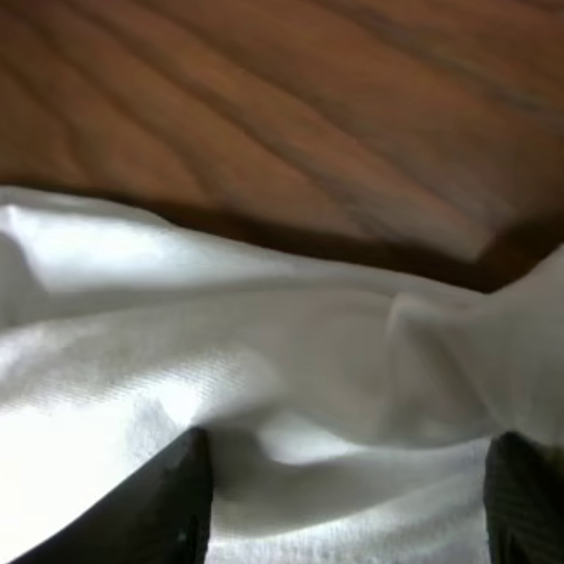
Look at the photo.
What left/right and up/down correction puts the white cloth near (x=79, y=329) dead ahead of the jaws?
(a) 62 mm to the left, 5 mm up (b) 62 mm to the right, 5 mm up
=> a
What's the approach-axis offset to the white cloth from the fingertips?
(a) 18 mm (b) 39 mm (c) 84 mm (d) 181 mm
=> b
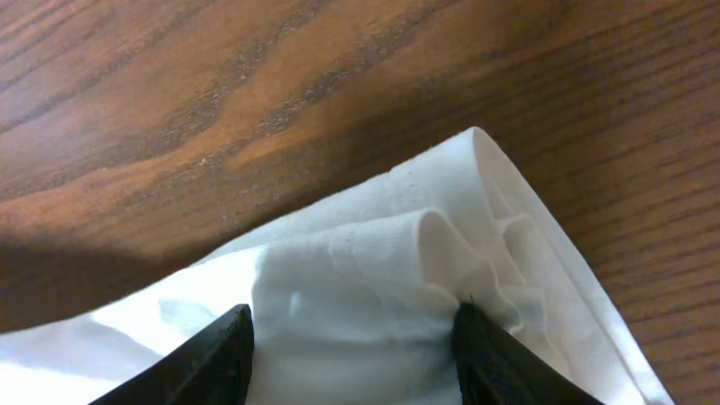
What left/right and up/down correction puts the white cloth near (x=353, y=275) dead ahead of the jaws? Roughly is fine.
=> 1 mm to the left, 18 mm up
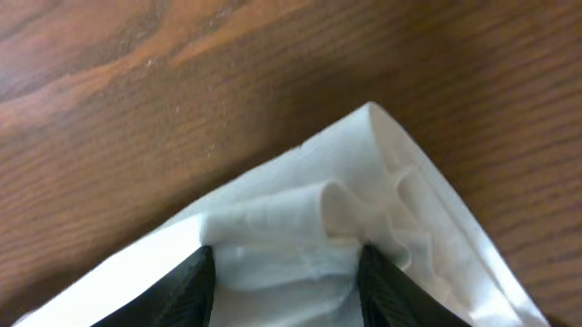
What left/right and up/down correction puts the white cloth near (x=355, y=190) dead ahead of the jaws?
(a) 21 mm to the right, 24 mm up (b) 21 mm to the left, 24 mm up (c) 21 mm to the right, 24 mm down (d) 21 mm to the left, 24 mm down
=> a
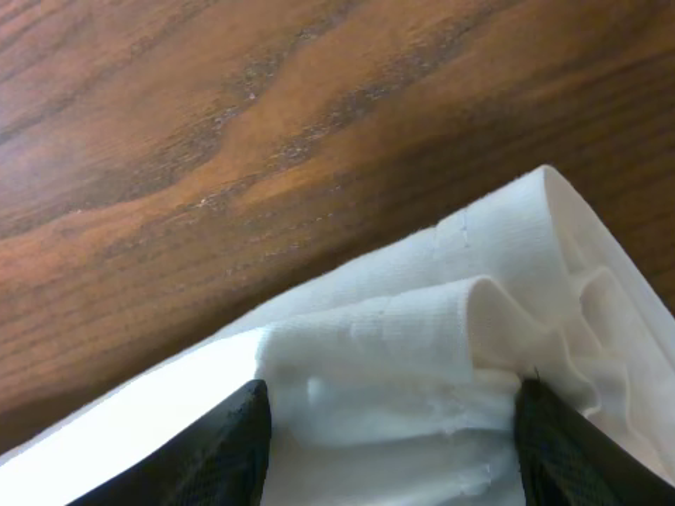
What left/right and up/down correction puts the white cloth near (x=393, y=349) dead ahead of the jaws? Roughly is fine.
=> 1 mm to the left, 16 mm up
